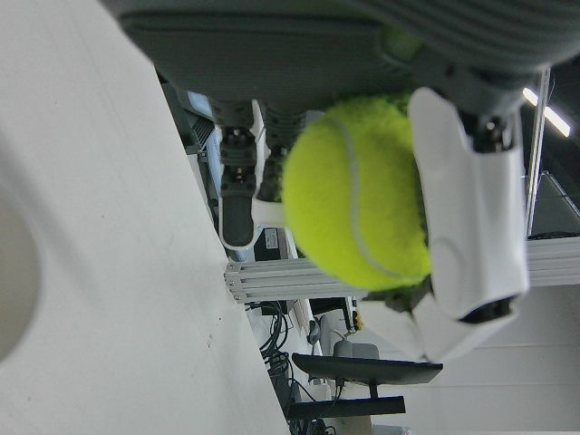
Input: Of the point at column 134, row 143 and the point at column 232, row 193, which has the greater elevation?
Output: The point at column 232, row 193 is higher.
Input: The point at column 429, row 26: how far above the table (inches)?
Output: It's 10.9 in up.
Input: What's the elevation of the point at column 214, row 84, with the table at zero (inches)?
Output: It's 9.0 in up.
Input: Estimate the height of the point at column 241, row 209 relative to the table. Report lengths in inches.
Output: It's 7.5 in up.
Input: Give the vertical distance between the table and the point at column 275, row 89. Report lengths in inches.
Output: Its height is 9.5 in.
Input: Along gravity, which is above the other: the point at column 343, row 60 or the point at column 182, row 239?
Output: It's the point at column 343, row 60.
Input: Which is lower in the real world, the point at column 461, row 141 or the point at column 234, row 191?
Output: It's the point at column 234, row 191.
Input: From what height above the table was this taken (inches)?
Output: The camera is at 10.5 in.
